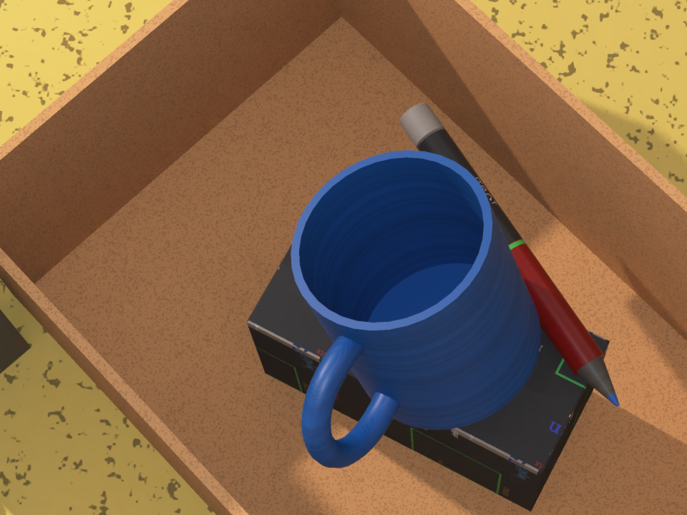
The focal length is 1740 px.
**Judge whether the mug located at (398, 269) lies more than 40 inches away from the camera. (Y/N)**
N

**Of point (523, 222) and the marker located at (532, 274), which is a longer way from the camera?**
The more distant is point (523, 222).

**Can you tell me which is farther away, point (363, 151) or point (376, 239)?**
Farther: point (363, 151)

**distance camera point (659, 400)
[inches]**
Looks like 28.9 inches.

**Depth reading at point (411, 79) (inches)?**
30.8 inches from the camera.

**how far the marker located at (532, 274) from the mug located at (398, 269)
[inches]**
They're about 2.0 inches apart.

**Find which of point (637, 167) and point (625, 318) lies farther from the camera.**
That's point (625, 318).

**how far point (659, 400) from point (363, 151)
[inches]**
Looks like 6.7 inches.

